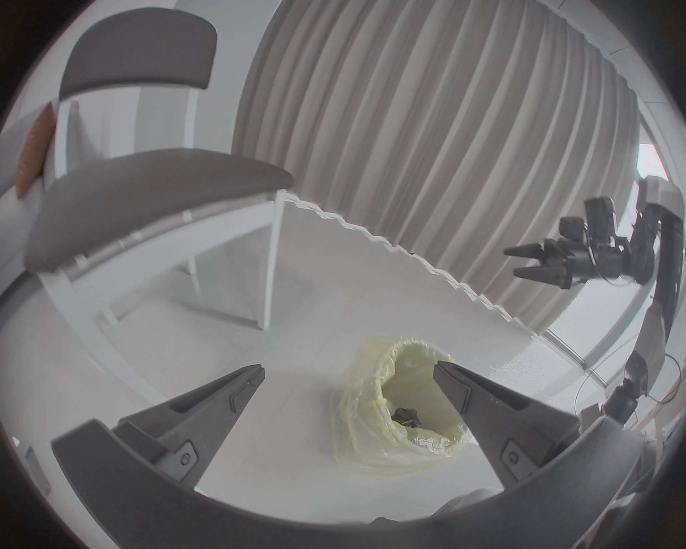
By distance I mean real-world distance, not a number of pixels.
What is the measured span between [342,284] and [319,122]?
125.4 cm

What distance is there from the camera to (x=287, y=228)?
1107 mm

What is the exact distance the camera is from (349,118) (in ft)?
3.528

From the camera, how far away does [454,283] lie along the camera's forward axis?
1.308 meters

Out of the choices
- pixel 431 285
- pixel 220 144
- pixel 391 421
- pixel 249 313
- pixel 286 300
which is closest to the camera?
pixel 391 421

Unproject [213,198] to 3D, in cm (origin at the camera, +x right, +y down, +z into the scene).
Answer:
(-14.3, -8.5, 16.9)

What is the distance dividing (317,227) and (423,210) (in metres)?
0.764

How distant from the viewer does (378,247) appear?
1.325m

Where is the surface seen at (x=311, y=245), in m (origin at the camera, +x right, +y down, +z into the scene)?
(-0.180, -0.170, 1.028)

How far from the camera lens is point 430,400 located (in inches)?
13.74

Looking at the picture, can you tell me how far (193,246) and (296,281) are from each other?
575mm

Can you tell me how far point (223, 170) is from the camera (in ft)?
0.727

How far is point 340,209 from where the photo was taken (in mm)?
1472

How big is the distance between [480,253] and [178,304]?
1662 mm

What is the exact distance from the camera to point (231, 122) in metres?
1.266

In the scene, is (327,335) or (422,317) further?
(422,317)

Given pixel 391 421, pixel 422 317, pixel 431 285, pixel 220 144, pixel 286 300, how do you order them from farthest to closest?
pixel 220 144, pixel 431 285, pixel 422 317, pixel 286 300, pixel 391 421

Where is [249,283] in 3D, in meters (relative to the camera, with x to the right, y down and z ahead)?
(-0.356, 0.029, 0.660)

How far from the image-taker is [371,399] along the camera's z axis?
248mm

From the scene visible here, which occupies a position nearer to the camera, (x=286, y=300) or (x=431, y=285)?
(x=286, y=300)

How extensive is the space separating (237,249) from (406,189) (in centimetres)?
113.2

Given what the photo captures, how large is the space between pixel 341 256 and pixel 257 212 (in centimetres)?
77.9
